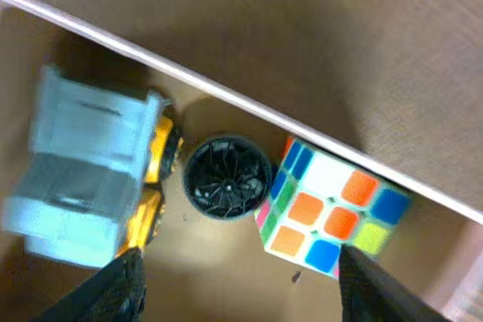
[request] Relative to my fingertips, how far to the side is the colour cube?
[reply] 0.049 metres to the right
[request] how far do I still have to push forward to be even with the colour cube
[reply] 0.053 metres
